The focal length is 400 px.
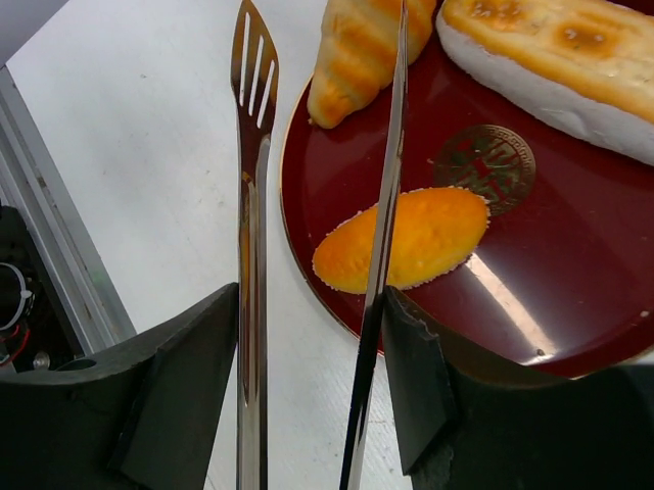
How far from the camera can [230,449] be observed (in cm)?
32.3

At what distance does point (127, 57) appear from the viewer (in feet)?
1.353

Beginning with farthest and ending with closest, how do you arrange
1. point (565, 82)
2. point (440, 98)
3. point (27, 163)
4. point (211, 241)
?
1. point (27, 163)
2. point (211, 241)
3. point (440, 98)
4. point (565, 82)

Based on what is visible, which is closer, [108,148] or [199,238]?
[199,238]

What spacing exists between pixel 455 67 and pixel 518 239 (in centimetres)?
14.1

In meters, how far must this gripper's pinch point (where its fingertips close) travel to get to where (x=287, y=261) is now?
0.183

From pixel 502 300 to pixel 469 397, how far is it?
238mm

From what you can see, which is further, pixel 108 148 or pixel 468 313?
pixel 108 148

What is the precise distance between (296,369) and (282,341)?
0.081ft

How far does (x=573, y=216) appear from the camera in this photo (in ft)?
0.890

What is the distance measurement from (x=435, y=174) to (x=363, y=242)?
92 millimetres

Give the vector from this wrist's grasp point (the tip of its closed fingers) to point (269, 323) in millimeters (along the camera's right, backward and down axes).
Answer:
(-41, -179, 43)

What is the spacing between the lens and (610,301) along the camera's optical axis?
25.8cm

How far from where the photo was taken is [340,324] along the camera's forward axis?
28.7 cm

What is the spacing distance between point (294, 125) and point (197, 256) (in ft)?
0.470

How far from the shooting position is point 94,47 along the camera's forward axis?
0.428 m

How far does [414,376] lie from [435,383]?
2.0 cm

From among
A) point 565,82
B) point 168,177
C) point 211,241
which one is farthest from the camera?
point 168,177

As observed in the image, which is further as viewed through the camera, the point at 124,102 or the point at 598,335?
the point at 124,102

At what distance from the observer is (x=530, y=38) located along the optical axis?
25.5cm

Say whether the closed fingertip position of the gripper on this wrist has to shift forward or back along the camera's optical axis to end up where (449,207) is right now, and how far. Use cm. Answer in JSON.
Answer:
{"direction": "forward", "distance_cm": 9.4}

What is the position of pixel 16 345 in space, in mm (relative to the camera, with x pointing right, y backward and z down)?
(-309, -394, 94)

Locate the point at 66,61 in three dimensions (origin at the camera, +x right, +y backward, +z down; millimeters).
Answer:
(-288, -437, -209)

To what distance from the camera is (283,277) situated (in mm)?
330

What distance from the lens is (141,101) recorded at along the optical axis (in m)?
0.399

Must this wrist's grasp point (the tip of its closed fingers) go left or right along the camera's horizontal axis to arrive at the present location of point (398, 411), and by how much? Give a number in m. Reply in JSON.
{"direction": "right", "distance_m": 0.027}

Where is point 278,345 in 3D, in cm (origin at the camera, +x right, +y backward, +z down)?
(-3.9, -32.3, 7.6)
